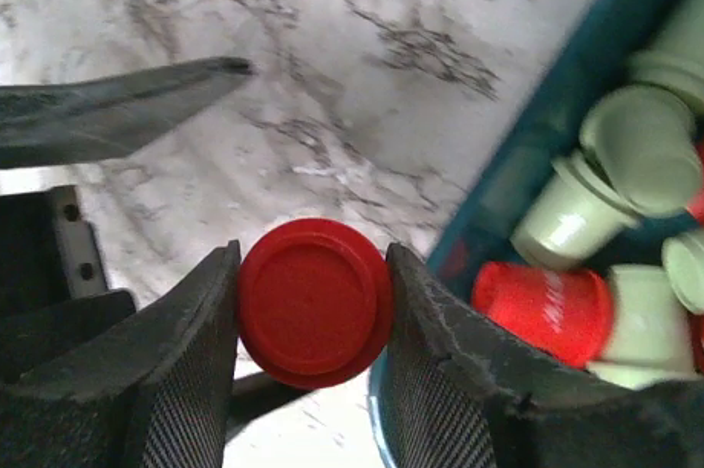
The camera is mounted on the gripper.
> The red capsule — how wide is it in reality in centimeters?
About 2.7 cm.
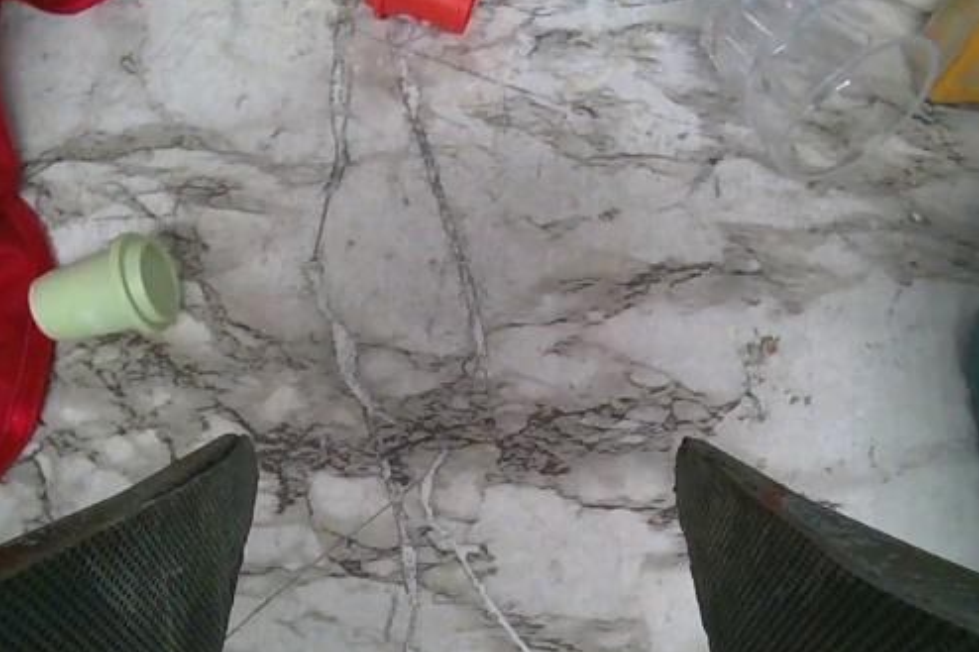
> The green capsule — how wide is it in reality in centimeters?
About 2.8 cm.
